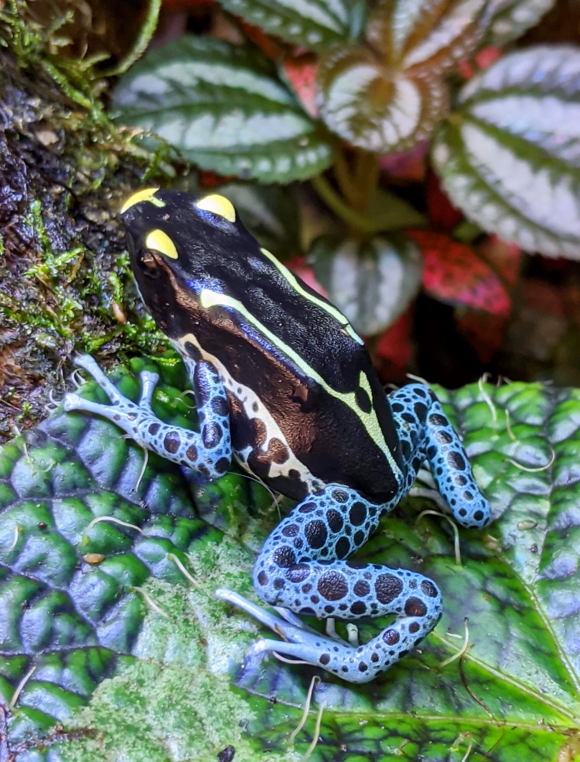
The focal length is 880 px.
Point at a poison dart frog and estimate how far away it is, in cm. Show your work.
Pixel: (287, 428)
Edge pixels: (154, 188), (413, 645)
Size in pixels = sqrt((413 - 154)**2 + (645 - 188)**2) = 525 px
True size ~ 5.5 cm
Depth = focal length * true size / size in pixels = 880 * 5.5 / 525 = 9.2 cm
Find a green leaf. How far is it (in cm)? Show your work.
Pixel: (221, 111)
Edge pixels: (132, 68), (330, 161)
Size in pixels = sqrt((330 - 132)**2 + (161 - 68)**2) = 219 px
True size ~ 2.8 cm
Depth = focal length * true size / size in pixels = 880 * 2.8 / 219 = 11.3 cm
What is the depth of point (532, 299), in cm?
15.0
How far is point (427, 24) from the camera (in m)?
0.109
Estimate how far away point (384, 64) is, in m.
0.111
